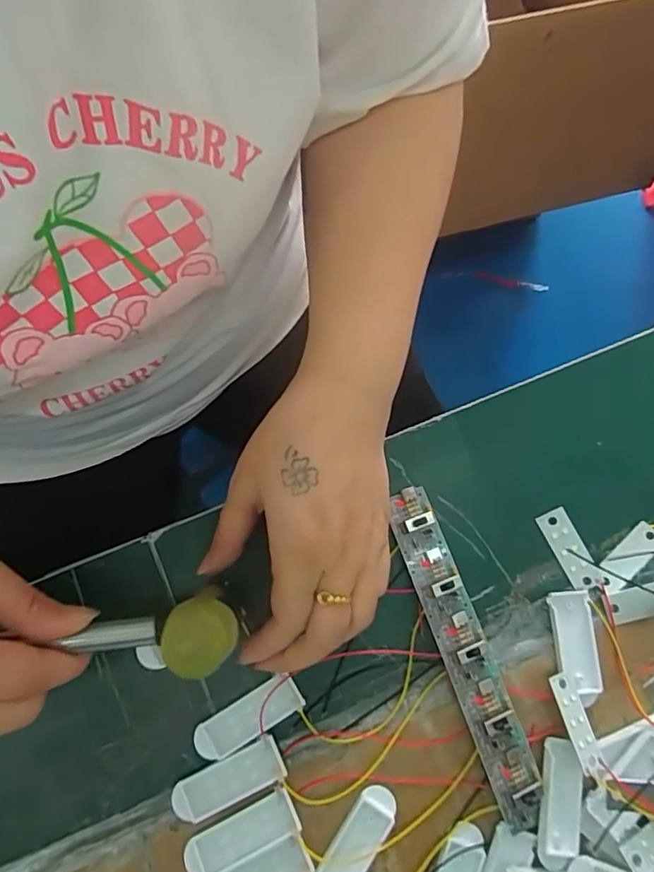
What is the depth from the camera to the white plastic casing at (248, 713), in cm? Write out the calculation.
Edges: (196, 750), (297, 687)
Real size across the line of sight ≈ 6.1 cm
Size in the image = √((297 − 196)² + (750 − 687)²) = 119 px
Focal length ≈ 560 px
Depth = focal length × real size ÷ size in the image = 560 × 6.1 ÷ 119 = 28.7 cm
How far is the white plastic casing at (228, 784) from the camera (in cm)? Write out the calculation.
Edges: (172, 809), (280, 753)
Real size across the line of sight ≈ 6.0 cm
Size in the image = √((280 − 172)² + (809 − 753)²) = 122 px
Depth = focal length × real size ÷ size in the image = 560 × 6.0 ÷ 122 = 27.5 cm
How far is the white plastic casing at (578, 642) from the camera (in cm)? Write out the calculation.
Edges: (566, 591), (587, 707)
Real size across the line of sight ≈ 6.2 cm
Size in the image = √((587 − 566)² + (707 − 591)²) = 118 px
Depth = focal length × real size ÷ size in the image = 560 × 6.2 ÷ 118 = 29.4 cm
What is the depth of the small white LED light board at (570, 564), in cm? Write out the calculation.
Edges: (548, 512), (591, 588)
Real size across the line of sight ≈ 4.8 cm
Size in the image = √((591 − 548)² + (588 − 512)²) = 87 px
Depth = focal length × real size ÷ size in the image = 560 × 4.8 ÷ 87 = 30.9 cm
